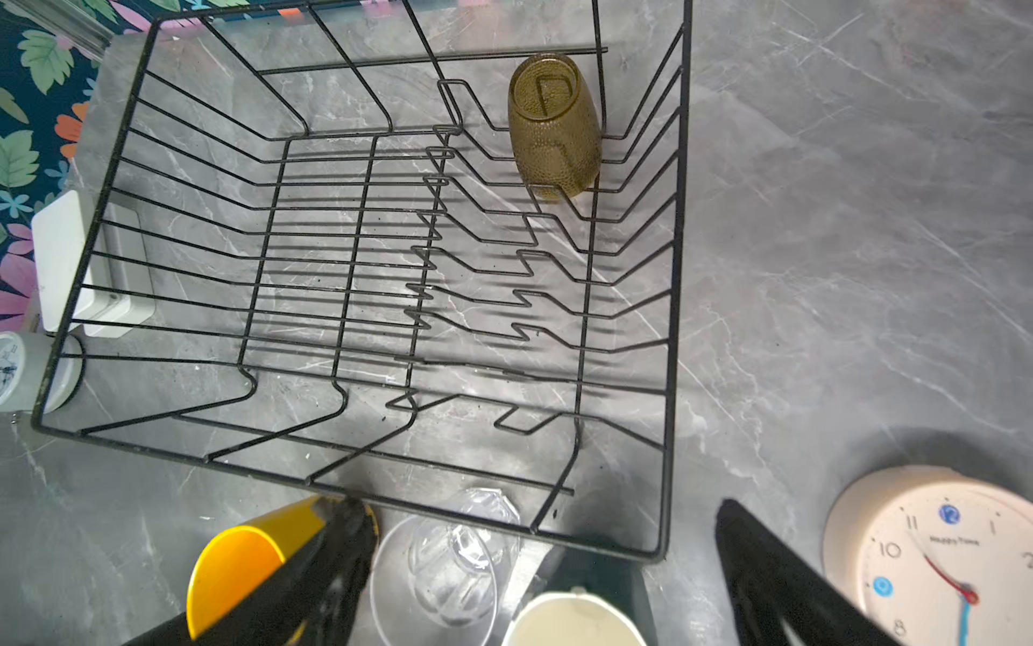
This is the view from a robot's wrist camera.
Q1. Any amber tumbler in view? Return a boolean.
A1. true

